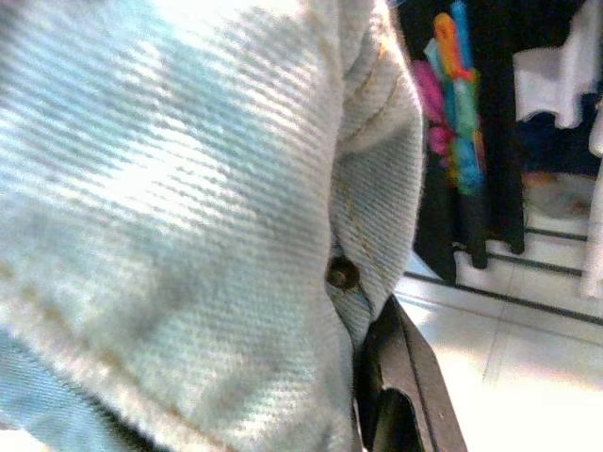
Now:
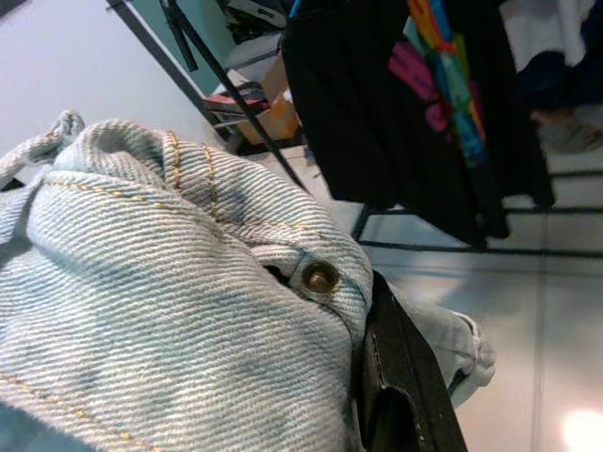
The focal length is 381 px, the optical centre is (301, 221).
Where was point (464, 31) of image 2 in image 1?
[480, 69]
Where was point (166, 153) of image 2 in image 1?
moved
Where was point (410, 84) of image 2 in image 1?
hidden
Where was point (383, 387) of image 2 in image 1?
on the gripper
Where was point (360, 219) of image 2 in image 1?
hidden
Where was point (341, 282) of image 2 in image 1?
moved
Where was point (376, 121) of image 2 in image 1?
hidden
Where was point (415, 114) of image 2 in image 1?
hidden
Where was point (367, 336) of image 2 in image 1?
on the gripper
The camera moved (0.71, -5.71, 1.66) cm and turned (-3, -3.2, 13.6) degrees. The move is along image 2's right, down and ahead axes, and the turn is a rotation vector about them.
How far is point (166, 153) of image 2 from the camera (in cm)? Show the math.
Match in image 1: it moved, so can't triangulate
Depth ≈ 7.9 cm
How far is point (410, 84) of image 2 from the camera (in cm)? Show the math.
Match in image 1: hidden, so can't triangulate
Depth ≈ 53.1 cm
